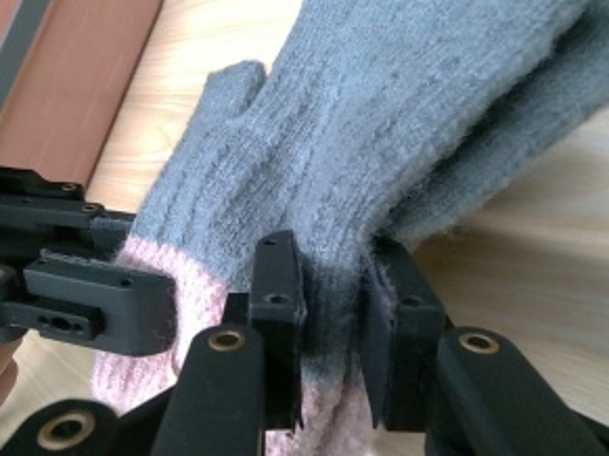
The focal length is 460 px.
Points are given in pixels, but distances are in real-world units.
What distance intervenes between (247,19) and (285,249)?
0.235m

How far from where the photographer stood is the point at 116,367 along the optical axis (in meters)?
0.139

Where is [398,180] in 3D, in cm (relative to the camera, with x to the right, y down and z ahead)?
(1.8, -0.9, 8.8)

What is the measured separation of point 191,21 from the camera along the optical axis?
1.069 feet

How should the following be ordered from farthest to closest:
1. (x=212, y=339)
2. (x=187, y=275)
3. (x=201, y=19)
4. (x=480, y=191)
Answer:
1. (x=201, y=19)
2. (x=187, y=275)
3. (x=480, y=191)
4. (x=212, y=339)

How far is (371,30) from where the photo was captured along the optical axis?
104 millimetres

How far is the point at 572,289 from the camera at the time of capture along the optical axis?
13.4 cm

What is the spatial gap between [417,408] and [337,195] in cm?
4.2

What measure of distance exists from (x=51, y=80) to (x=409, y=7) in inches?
11.36

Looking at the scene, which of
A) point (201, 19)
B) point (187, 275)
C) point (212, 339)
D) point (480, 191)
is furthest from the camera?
point (201, 19)

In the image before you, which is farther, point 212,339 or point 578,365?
point 578,365

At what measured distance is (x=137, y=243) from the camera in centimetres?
12.3

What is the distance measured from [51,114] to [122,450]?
0.316 meters

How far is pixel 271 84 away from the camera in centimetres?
12.6

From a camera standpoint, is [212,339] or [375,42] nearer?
[212,339]

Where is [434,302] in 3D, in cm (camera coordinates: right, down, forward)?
(2.0, 1.2, 7.2)

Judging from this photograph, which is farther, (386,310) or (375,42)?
(375,42)

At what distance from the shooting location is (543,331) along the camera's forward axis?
134mm

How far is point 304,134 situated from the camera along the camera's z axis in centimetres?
11.1

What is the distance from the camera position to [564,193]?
0.143 meters

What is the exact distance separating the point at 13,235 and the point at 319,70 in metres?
0.124

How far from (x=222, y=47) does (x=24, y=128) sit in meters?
0.144

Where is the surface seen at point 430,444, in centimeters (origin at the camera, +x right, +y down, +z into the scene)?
(2.0, 3.4, 7.2)
